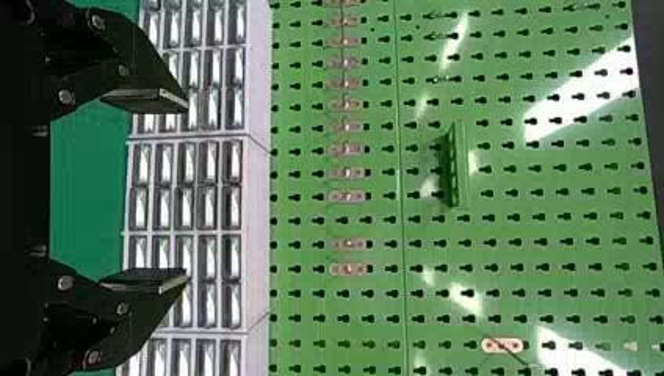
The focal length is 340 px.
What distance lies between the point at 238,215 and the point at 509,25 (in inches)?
27.24

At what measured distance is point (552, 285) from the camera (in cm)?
66.2

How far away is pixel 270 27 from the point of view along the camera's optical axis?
2.486 ft

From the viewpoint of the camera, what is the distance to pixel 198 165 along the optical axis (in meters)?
0.579

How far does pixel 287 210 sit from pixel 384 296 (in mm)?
268

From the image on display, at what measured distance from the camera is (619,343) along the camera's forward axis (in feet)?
2.100

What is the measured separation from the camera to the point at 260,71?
2.232 ft

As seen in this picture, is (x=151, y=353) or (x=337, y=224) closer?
(x=151, y=353)

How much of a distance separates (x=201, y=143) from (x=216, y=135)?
0.030 metres

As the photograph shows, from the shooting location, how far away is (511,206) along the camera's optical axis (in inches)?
26.97

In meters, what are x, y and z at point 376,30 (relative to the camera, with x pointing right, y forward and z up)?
(0.096, 0.752, 0.359)

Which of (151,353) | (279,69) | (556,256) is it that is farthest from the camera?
(279,69)

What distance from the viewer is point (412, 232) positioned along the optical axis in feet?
2.284

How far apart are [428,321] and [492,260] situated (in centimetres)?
17.8

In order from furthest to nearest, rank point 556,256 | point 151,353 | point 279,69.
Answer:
point 279,69 → point 556,256 → point 151,353

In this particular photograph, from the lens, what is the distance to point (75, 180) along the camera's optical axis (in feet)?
1.625

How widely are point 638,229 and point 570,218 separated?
12.7 cm

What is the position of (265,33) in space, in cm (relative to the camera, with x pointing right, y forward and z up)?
(-14.6, 72.1, 33.7)

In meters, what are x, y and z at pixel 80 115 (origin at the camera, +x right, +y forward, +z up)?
(-0.383, 0.506, 0.115)

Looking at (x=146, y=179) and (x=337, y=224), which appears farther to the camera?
(x=337, y=224)

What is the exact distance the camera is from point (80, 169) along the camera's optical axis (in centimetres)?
50.4

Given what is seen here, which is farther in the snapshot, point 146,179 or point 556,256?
point 556,256

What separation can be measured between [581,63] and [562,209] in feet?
1.028
